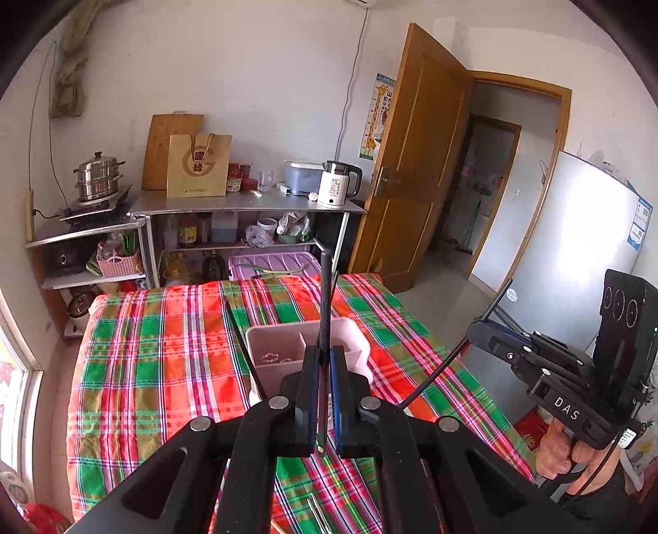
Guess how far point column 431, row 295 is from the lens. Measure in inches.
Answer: 88.1 in
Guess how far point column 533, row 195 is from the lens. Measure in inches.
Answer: 72.8 in
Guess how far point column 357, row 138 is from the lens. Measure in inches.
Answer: 61.2 in
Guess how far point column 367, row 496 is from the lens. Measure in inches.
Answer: 10.1 in
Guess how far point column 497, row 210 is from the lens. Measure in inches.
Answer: 89.9 in
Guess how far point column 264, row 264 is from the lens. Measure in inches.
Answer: 56.6 in
